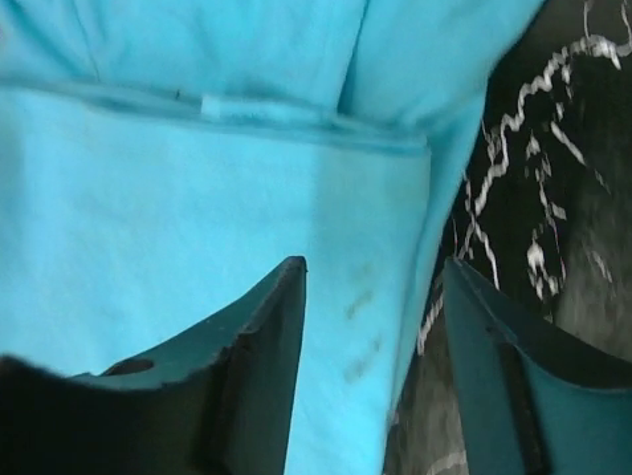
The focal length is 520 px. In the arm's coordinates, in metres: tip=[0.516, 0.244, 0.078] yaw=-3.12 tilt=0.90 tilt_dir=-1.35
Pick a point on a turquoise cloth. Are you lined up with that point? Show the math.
Turquoise cloth: at (239, 68)
Spot straight below the gripper: (406, 254)
Error right in the picture ~ -0.068 m
Error up in the picture ~ 0.074 m
Picture right, in the arm's axes = (cos(yaw), sin(yaw)) = (cos(-3.12), sin(-3.12)) = (-1.000, -0.022)
Picture up, in the arm's axes = (-sin(yaw), cos(yaw)) = (0.022, -1.000)
Move = error right * picture right + error up * picture up = -0.068 * (-1.000, -0.022) + 0.074 * (0.022, -1.000) = (0.070, -0.073) m
Goal = tip + move = (0.516, 0.244) + (0.070, -0.073) = (0.586, 0.171) m
Distance to move = sqrt(0.070**2 + (-0.073)**2) = 0.101 m
Lined up (within 0.02 m)? 0.101 >= 0.02, so no
